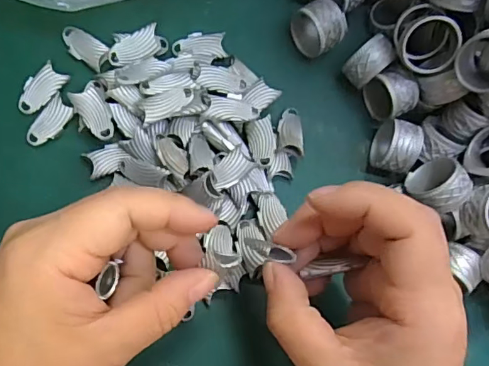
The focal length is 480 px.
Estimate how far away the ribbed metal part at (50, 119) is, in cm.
25.8
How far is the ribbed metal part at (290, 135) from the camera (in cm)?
26.9
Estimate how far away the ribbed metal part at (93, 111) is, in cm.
25.5
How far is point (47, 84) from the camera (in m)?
0.257
